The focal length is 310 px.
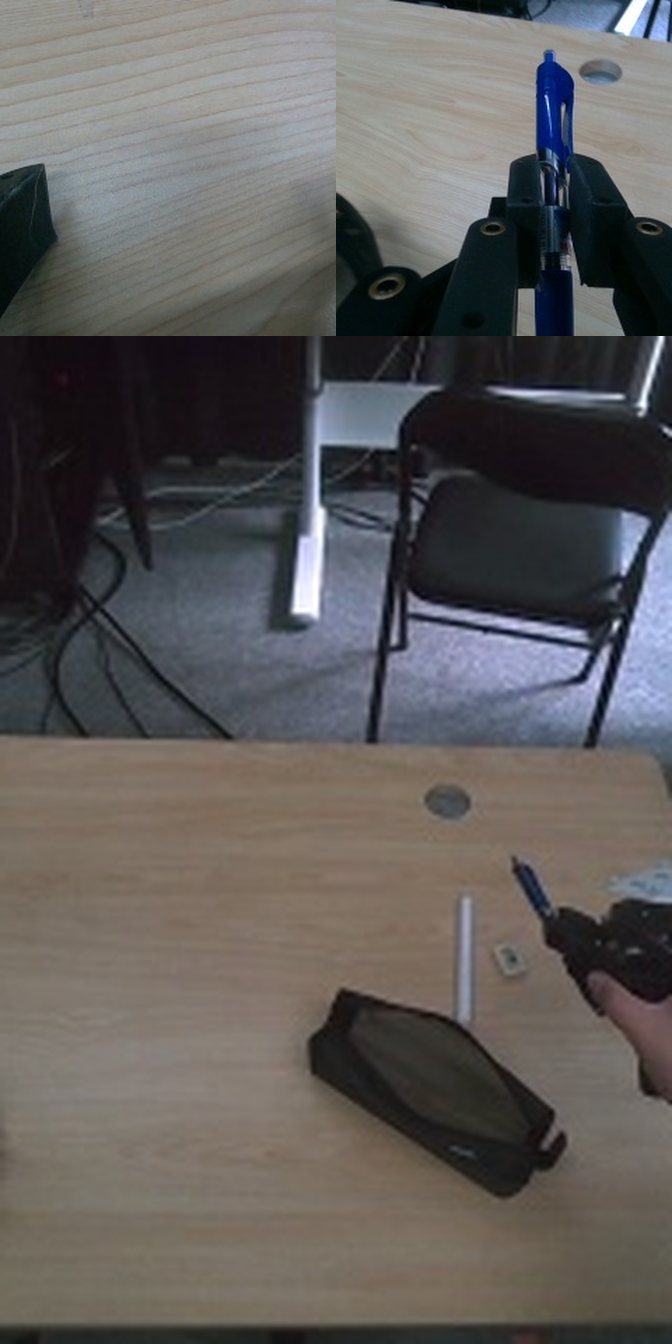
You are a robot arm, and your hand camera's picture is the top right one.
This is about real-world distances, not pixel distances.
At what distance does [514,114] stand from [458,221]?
135 millimetres

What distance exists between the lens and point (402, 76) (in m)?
0.401

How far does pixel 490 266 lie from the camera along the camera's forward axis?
6.0cm

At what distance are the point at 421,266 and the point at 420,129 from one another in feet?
0.504

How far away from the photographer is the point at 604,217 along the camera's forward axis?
7.2 cm

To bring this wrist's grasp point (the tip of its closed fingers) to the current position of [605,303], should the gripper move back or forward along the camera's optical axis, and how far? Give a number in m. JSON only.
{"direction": "forward", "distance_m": 0.093}

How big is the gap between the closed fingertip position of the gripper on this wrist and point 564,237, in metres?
0.025

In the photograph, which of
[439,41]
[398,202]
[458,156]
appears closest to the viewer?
[398,202]

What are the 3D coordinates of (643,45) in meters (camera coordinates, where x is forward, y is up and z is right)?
(0.374, 0.156, 0.177)

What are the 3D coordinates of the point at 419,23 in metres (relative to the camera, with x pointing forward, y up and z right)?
(0.482, 0.227, -0.132)

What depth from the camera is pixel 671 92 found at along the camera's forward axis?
318mm

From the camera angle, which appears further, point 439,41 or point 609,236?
point 439,41

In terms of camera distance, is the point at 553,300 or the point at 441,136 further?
the point at 441,136

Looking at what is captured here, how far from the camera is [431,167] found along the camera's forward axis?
301mm

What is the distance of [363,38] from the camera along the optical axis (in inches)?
18.75

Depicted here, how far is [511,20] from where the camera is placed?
0.452m

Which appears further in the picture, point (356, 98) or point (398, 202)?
point (356, 98)

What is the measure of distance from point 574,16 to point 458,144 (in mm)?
1526

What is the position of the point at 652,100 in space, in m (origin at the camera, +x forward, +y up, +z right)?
(0.314, 0.072, 0.158)

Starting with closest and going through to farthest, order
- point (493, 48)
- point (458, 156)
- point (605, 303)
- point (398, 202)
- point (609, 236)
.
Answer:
1. point (609, 236)
2. point (605, 303)
3. point (398, 202)
4. point (458, 156)
5. point (493, 48)

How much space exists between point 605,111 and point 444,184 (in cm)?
18.0

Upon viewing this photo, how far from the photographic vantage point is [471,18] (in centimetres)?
47.1

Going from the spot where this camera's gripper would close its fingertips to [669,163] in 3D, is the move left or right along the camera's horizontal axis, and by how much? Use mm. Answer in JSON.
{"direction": "right", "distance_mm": 133}

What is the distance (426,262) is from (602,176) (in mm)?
193

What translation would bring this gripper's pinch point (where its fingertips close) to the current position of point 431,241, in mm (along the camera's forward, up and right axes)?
(141, -54, -74)

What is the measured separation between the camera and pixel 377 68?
421 millimetres

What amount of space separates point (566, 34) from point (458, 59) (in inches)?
5.93
